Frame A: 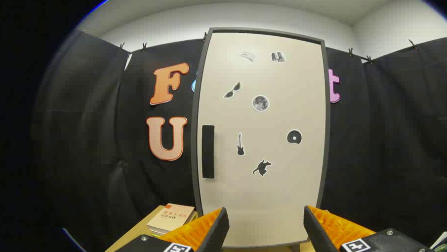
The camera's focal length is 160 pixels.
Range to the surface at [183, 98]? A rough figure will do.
Roughly 98 cm from the viewpoint.
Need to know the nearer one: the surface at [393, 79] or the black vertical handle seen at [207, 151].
That would be the black vertical handle seen at [207, 151].
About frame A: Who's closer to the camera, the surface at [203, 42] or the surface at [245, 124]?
That's the surface at [245, 124].
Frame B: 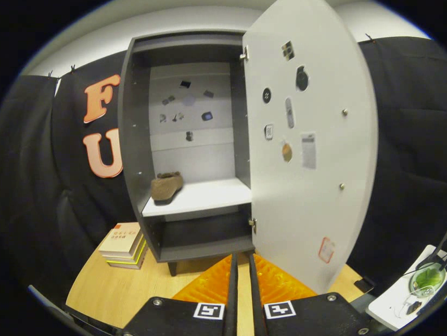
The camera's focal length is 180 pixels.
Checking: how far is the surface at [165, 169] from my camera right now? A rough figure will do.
70 cm from the camera.
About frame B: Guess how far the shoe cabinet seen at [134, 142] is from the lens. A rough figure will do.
Approximately 46 cm.
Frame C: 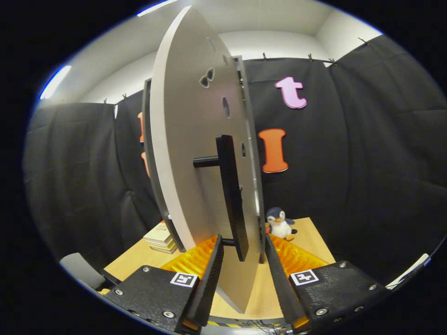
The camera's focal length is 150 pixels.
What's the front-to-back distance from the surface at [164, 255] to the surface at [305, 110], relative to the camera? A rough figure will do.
12 cm.
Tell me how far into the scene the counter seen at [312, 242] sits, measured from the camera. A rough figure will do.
About 53 cm from the camera.
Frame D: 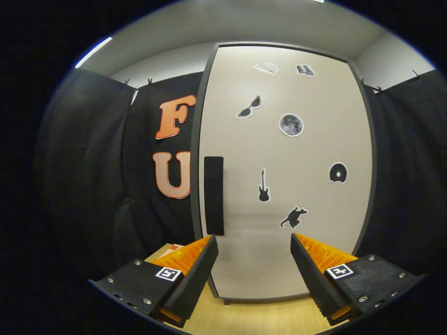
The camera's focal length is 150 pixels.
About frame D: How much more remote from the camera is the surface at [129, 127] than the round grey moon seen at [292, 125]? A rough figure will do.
68 cm behind.
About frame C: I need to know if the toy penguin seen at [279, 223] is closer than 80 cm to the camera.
yes
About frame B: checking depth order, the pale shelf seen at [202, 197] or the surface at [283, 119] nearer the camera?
It's the surface at [283, 119].
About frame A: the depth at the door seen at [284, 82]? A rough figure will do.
40 cm or so.
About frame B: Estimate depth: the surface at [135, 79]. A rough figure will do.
It's about 44 cm away.
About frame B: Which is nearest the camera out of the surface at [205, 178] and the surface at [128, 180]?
The closer one is the surface at [128, 180].
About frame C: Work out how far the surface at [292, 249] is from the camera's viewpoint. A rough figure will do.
It's about 10 cm away.
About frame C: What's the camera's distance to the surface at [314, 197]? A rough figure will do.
Roughly 81 cm from the viewpoint.
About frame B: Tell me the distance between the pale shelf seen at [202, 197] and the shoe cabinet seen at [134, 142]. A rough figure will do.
The distance is about 27 cm.
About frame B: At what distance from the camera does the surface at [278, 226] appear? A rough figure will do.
Looks like 35 cm.
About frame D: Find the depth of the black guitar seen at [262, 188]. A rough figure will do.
26 cm from the camera.
